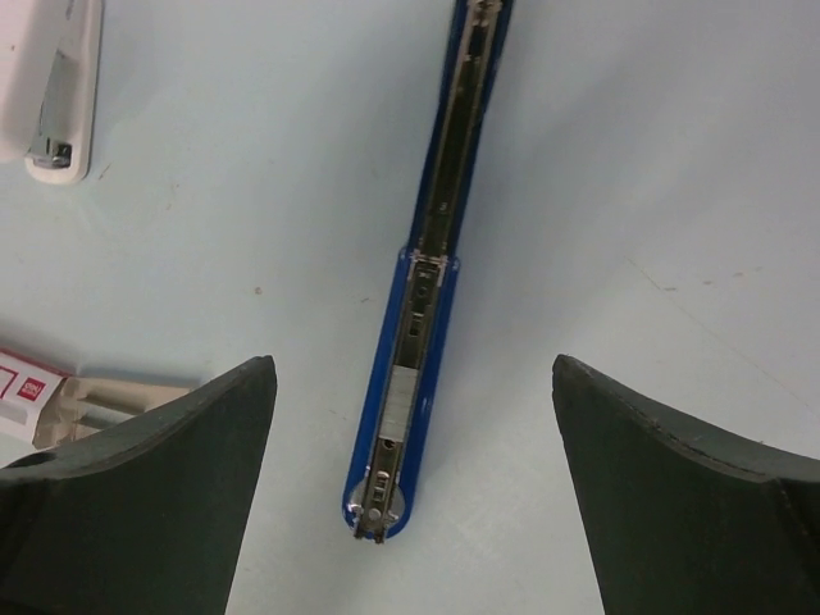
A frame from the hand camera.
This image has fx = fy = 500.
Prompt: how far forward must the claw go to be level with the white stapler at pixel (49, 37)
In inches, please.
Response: Around 6.5 inches

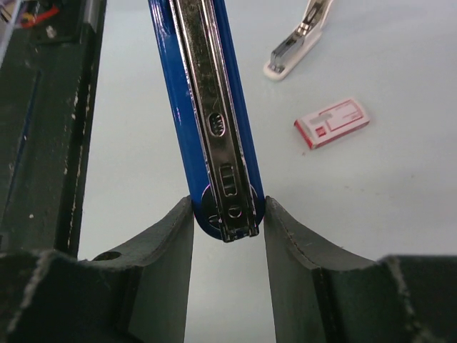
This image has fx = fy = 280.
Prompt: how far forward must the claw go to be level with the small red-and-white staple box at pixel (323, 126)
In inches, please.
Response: Around 5.9 inches

